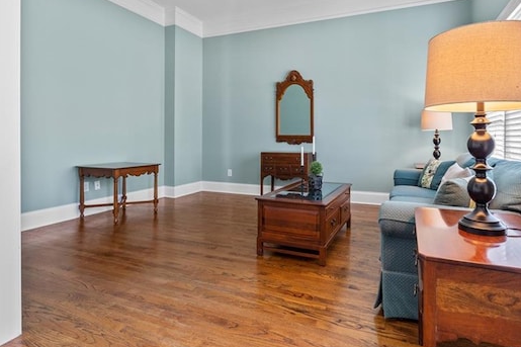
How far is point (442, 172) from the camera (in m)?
2.881
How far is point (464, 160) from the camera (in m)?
2.646
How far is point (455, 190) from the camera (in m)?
1.686
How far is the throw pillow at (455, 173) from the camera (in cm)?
224.2
